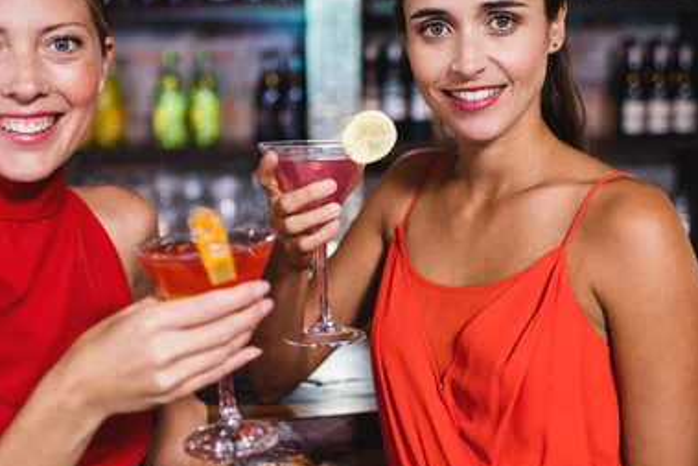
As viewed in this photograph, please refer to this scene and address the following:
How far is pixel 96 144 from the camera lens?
3345mm

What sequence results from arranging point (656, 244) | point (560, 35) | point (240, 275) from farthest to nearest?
point (560, 35) > point (656, 244) > point (240, 275)

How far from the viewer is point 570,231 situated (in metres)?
1.29

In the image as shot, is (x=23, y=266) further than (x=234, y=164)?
No

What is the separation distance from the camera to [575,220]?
1283 mm

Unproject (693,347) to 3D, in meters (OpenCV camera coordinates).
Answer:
(0.47, 0.15, 1.18)

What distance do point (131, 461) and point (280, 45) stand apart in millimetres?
2633

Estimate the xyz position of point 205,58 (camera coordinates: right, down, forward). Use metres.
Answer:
(-0.59, -0.72, 3.54)

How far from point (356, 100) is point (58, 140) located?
7.49 ft

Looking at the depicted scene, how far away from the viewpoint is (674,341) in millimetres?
1182

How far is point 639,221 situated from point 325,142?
1.65ft

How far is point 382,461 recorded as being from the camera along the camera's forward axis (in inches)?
63.0

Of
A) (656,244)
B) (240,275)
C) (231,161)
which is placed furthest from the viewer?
(231,161)

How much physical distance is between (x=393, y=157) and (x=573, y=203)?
2176 mm

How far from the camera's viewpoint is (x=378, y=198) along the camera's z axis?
5.39 feet

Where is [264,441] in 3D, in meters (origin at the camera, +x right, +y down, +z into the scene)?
(-0.11, 0.27, 1.13)

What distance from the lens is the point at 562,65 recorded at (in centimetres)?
152

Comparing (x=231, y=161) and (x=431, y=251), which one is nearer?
(x=431, y=251)

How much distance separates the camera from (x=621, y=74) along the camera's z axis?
3.70 meters

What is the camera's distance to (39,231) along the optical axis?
3.90 ft

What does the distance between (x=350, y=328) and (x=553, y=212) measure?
1.32 ft

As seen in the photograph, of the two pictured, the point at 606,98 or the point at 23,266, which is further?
the point at 606,98

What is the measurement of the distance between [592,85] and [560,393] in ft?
9.09
